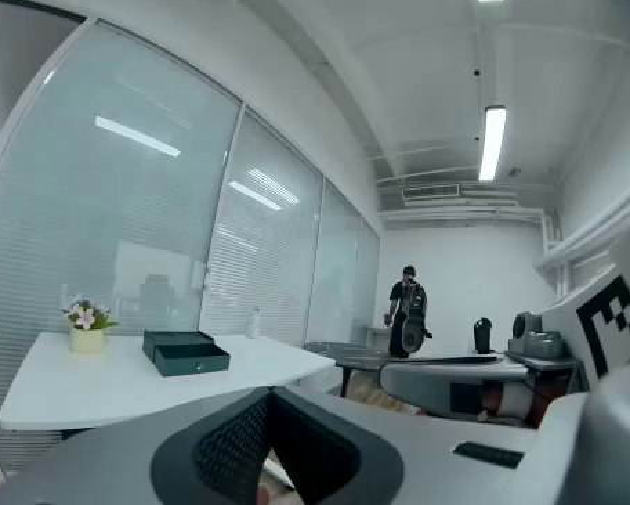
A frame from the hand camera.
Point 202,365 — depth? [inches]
approximately 21.4 in
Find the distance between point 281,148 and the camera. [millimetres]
approximately 1715 mm
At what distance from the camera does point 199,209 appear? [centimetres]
approximately 105.1 cm
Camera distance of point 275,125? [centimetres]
approximately 161.0 cm
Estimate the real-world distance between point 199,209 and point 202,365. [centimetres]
approximately 84.7 cm
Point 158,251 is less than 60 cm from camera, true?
no
